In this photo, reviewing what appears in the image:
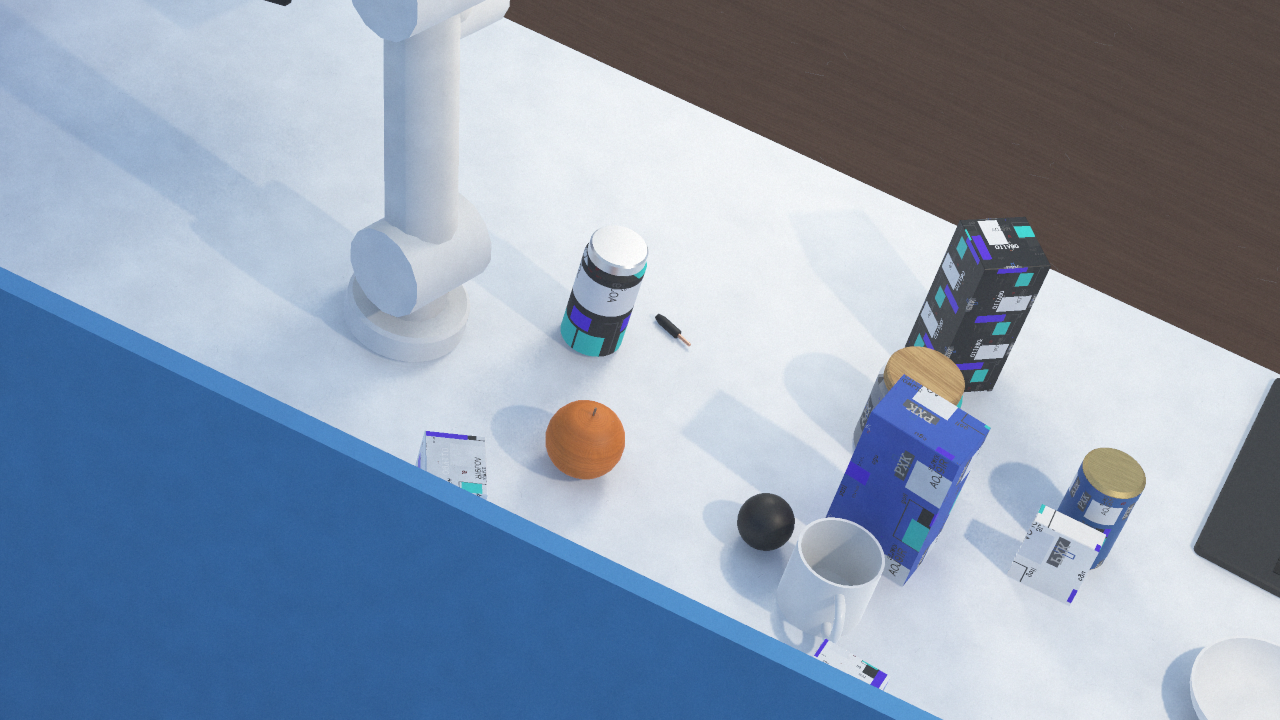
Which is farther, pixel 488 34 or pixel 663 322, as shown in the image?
pixel 488 34

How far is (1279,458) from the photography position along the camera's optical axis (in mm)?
3157

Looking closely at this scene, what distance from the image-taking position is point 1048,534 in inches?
114.50

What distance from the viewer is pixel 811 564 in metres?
2.903

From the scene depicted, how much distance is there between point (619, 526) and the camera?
2890 mm

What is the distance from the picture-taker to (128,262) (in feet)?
9.764

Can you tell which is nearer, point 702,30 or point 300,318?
point 300,318

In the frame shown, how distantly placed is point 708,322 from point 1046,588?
0.456 m

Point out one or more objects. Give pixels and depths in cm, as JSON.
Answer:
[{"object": "plug", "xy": [671, 328], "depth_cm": 308.0}]

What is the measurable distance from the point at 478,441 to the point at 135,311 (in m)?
0.391

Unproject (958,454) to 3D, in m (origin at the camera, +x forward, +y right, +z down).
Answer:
(2.802, 0.301, 0.089)

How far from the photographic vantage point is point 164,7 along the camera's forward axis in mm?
3248

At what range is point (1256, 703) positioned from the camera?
292.2 centimetres

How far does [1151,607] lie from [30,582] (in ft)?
3.745

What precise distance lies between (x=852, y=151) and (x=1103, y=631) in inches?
62.17

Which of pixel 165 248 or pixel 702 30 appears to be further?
pixel 702 30

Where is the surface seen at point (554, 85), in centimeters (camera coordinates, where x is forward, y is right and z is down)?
(331.2, -9.6, -30.7)

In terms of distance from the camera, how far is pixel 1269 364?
169.32 inches
